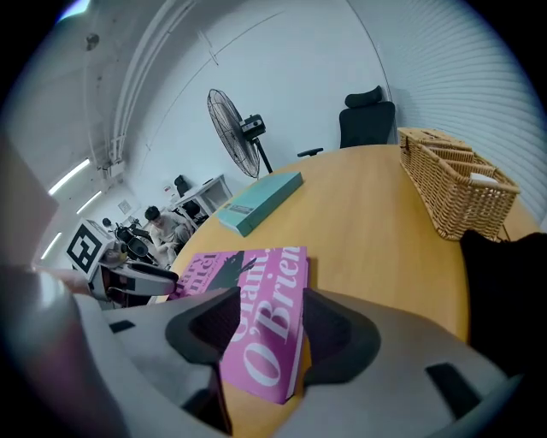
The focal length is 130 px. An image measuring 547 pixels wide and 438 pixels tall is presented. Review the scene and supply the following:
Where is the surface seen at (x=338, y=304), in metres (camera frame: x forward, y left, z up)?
(0.064, -0.038, -0.048)

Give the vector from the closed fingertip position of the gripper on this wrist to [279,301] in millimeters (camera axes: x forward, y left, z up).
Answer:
(9, -13, -24)

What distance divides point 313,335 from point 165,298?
12.32 inches

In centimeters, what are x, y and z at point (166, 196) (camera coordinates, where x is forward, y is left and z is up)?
(235.1, 239.5, 58.9)

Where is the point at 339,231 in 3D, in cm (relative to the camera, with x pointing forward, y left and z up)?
(18.8, -10.2, -1.3)

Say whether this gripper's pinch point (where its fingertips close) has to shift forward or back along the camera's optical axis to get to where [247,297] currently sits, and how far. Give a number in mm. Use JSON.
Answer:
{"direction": "forward", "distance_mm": 26}

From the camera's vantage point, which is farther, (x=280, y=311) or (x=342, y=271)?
(x=342, y=271)

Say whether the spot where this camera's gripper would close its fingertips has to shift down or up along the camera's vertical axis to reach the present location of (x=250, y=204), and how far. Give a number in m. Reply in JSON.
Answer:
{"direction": "up", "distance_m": 0.101}

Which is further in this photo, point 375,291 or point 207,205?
point 207,205

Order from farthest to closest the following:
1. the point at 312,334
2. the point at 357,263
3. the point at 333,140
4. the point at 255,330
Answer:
1. the point at 333,140
2. the point at 357,263
3. the point at 255,330
4. the point at 312,334

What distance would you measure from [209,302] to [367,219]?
22.6 centimetres

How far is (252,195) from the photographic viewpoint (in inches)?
14.39

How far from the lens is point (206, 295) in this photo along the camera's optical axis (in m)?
0.07

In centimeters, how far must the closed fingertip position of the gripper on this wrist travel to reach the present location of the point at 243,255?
9.3

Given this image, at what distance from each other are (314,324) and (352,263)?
0.322 ft

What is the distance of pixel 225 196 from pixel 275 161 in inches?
40.93

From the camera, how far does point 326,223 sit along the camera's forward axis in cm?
21.2

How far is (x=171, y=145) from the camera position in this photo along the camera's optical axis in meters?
1.67

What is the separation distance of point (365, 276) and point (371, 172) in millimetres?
288

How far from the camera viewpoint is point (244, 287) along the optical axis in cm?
14.6

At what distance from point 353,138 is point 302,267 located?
3.869 ft

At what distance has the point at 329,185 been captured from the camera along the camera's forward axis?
1.011 feet

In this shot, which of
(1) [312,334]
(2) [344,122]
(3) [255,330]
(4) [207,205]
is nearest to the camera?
(1) [312,334]

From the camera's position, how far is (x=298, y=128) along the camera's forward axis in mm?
1101

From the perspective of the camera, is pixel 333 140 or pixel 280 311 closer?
pixel 280 311

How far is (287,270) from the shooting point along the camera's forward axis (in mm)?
141

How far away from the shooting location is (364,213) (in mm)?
192
